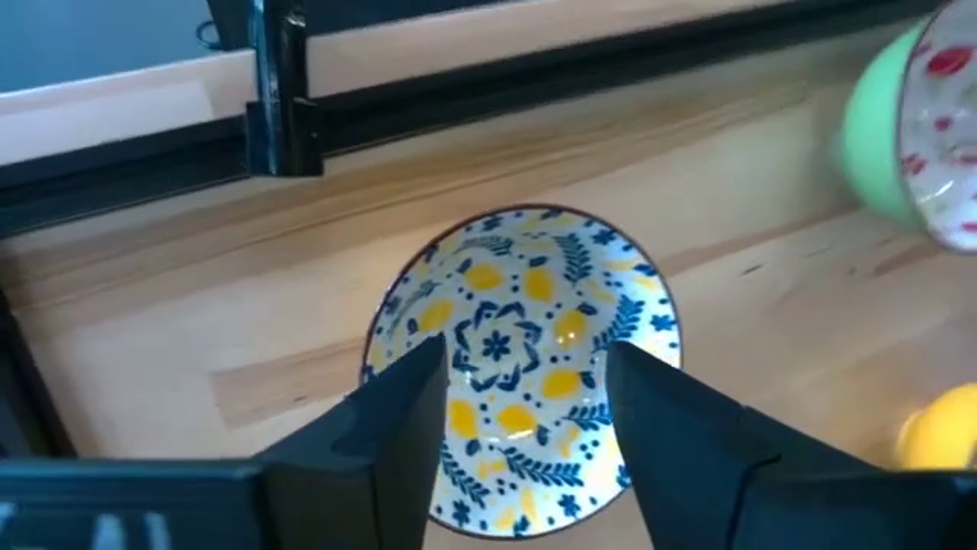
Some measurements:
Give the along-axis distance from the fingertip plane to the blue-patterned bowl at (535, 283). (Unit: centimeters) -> 10.4 cm from the fingertips.
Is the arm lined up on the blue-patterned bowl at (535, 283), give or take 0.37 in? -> No.
